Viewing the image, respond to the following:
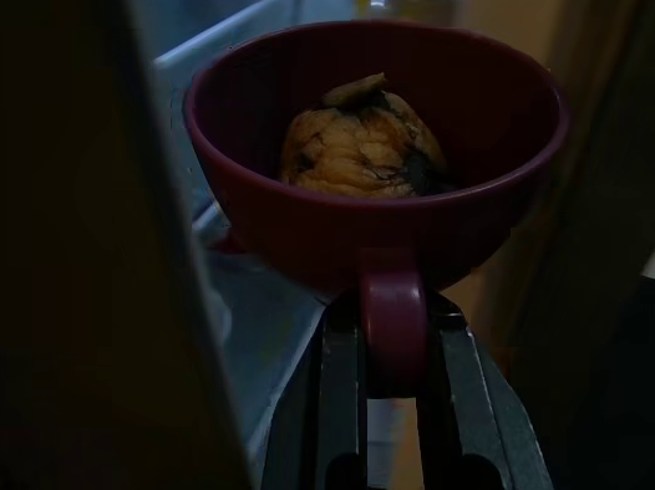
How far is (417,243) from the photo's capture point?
0.098 meters

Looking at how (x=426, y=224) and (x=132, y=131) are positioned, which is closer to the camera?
(x=426, y=224)

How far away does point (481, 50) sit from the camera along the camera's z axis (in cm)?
15.6

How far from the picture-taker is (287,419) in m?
0.076

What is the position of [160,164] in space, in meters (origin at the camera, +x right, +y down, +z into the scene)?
(-0.103, -0.050, 0.320)

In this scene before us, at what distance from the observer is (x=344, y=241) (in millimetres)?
100

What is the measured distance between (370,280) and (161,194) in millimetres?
264

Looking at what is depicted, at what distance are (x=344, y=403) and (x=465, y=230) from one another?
0.145ft

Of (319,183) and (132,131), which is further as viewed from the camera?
(132,131)

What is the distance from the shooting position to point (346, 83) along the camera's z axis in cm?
16.9

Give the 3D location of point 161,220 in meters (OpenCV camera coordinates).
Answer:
(-0.107, -0.016, 0.334)

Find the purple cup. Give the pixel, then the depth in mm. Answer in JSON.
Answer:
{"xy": [370, 225], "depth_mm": 94}

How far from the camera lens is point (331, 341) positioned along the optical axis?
0.084m

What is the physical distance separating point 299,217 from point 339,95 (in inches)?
2.97

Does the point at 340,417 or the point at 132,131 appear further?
the point at 132,131

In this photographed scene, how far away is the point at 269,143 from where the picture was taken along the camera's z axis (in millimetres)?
172

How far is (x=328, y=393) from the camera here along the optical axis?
7.5cm

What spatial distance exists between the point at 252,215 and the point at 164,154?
0.755 ft
